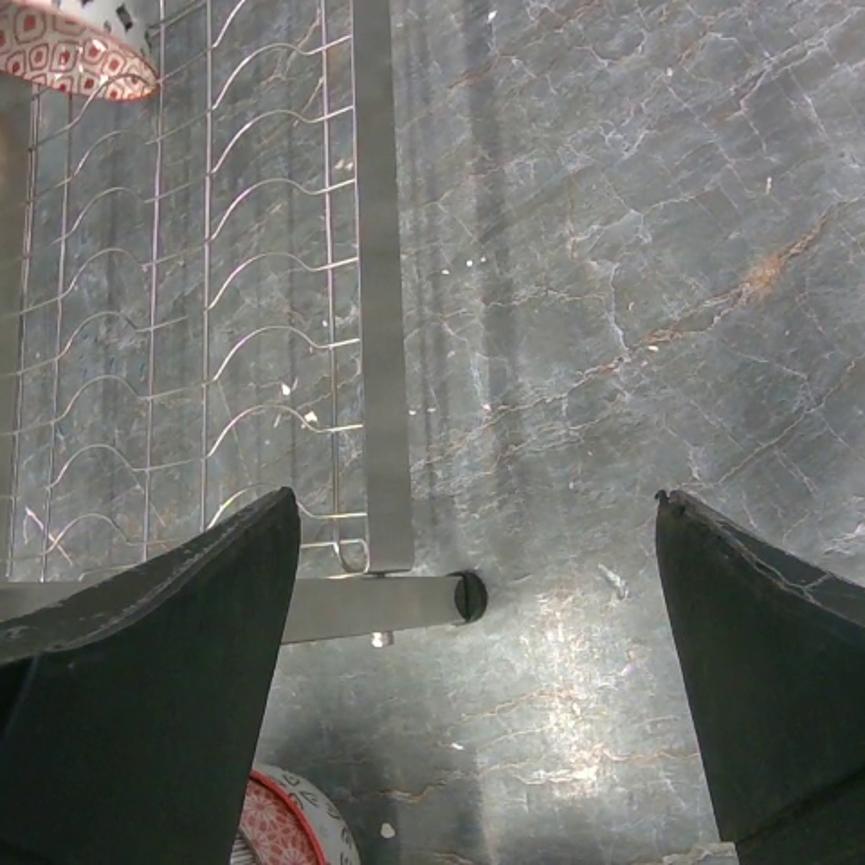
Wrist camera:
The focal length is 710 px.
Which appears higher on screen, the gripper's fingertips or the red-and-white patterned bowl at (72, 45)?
The red-and-white patterned bowl at (72, 45).

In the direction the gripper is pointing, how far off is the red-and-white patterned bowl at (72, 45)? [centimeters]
34.6 cm.

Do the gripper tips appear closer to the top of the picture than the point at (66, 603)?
Yes.

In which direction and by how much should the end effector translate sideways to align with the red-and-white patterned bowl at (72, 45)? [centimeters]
23.2 cm left.

